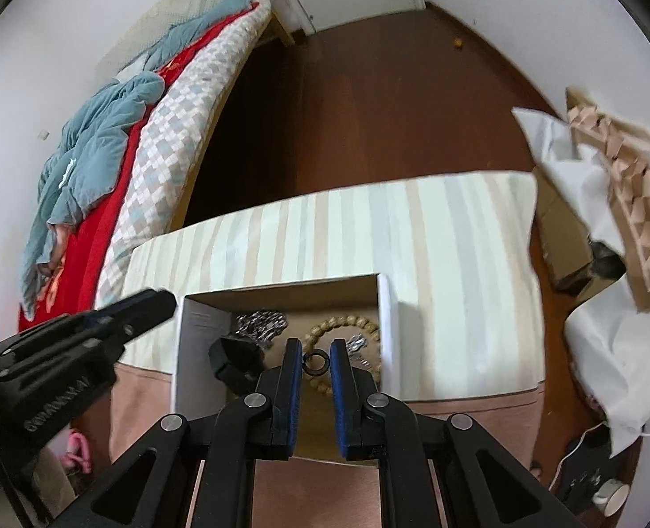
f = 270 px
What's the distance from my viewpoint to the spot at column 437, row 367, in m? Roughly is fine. 0.20 meters
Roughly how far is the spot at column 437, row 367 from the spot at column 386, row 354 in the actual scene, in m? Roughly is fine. 0.08 meters
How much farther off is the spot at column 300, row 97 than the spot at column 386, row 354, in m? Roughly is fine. 1.02 meters
